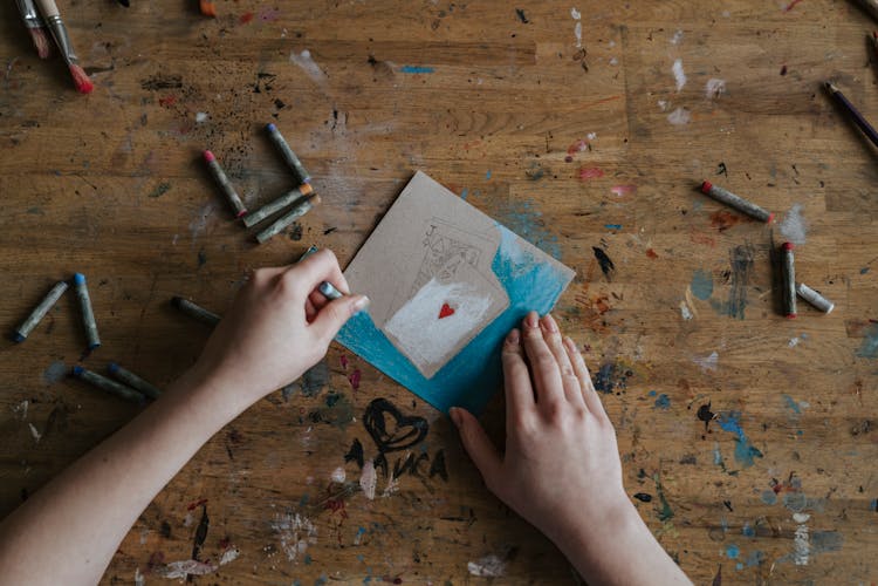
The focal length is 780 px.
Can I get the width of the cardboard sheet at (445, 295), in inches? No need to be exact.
7 in, roughly.
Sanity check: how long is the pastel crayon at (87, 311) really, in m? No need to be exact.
My estimate is 0.06 m.
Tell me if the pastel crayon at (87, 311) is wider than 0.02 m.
no
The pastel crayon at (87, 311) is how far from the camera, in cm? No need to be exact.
Somewhere near 64 cm.
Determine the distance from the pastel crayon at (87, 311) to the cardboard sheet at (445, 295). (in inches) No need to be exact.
The distance is about 12 in.
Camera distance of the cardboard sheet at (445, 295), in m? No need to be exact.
It's roughly 0.65 m from the lens.
